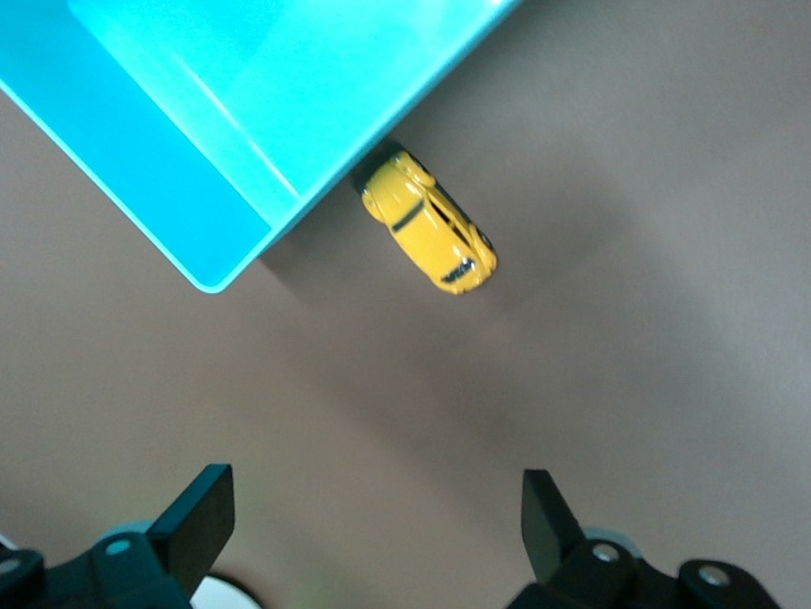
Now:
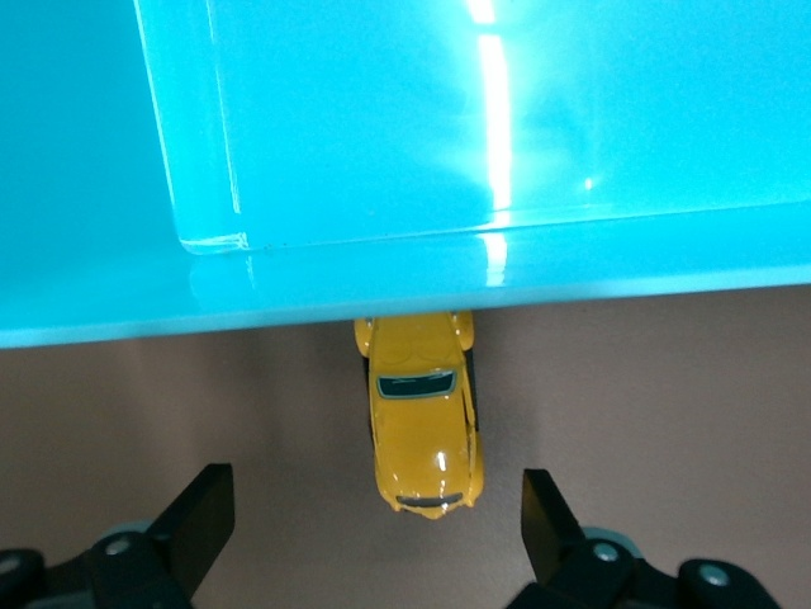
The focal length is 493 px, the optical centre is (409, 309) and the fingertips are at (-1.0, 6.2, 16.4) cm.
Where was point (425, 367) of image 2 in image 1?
[408, 206]
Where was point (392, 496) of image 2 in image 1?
[439, 281]
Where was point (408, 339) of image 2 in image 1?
[392, 198]
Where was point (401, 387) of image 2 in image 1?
[402, 222]
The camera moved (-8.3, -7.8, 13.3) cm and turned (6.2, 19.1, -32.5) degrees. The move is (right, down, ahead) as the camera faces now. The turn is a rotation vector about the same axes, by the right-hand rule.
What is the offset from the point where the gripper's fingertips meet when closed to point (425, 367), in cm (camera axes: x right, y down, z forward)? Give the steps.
In image 1: (408, 206)
Lens distortion: small
Without the rotation = (408, 206) rotated by (-6.2, -19.1, 32.5) degrees = (291, 225)
Shift in y = 225 − 367 = -142 px
Pixels from centre = 225 − 309 = -84 px
Depth = (focal length × move down − pixels from centre × move ahead) / shift = (493 × (-7.8) − (-84) × 13.3) / (-142) = (-3845.4 − (-1117.2)) / (-142) = -2728.2 / (-142) = 19.2 cm
Right of the camera = (x − centre x) × depth / focal length = (425 − 409) × 19.2 / 493 = 0.6 cm
Down from the camera = (y − centre y) × depth / focal length = (367 − 309) × 19.2 / 493 = 2.3 cm
Offset = (right, down, depth) − fingertips = (0.6, 2.3, 19.2) − (-1.0, 6.2, 16.4) = (1.6, -3.9, 2.8) cm
If I closed now, would that point be between the fingertips? no
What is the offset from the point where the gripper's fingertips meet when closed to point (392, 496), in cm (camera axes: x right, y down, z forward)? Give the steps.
In image 1: (439, 281)
Lens distortion: small
Without the rotation = (439, 281) rotated by (-6.2, -19.1, 32.5) degrees = (276, 306)
Shift in y = 306 − 496 = -190 px
Pixels from centre = 306 − 309 = -3 px
Depth = (focal length × move down − pixels from centre × move ahead) / shift = (493 × (-7.8) − (-3) × 13.3) / (-190) = (-3845.4 − (-39.9)) / (-190) = -3805.5 / (-190) = 20.0 cm
Right of the camera = (x − centre x) × depth / focal length = (392 − 409) × 20.0 / 493 = -0.7 cm
Down from the camera = (y − centre y) × depth / focal length = (496 − 309) × 20.0 / 493 = 7.6 cm
Offset = (right, down, depth) − fingertips = (-0.7, 7.6, 20.0) − (-1.0, 6.2, 16.4) = (0.3, 1.4, 3.6) cm
If I closed now, would that point be between the fingertips? no
